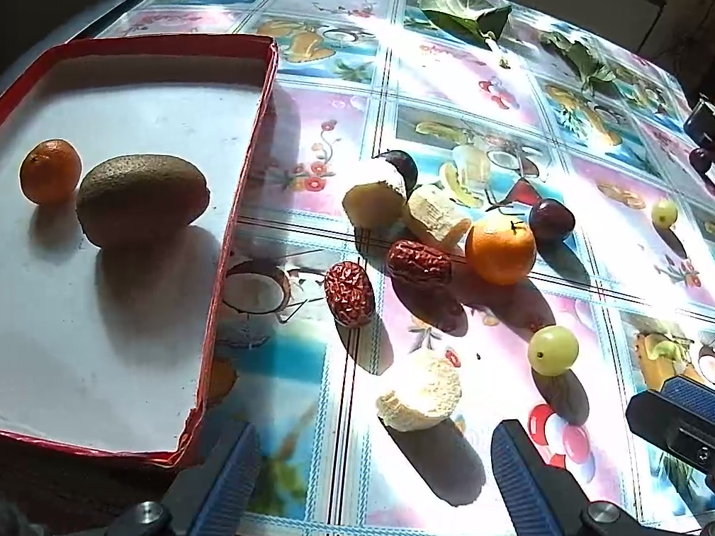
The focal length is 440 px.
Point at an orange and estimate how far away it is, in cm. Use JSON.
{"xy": [500, 250], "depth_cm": 19.9}
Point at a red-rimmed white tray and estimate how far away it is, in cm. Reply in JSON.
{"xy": [12, 326], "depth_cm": 14.8}
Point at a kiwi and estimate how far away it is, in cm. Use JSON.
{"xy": [130, 198], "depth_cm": 15.4}
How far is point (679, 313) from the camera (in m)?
0.244
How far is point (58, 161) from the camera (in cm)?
17.0
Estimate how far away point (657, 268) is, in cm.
26.3
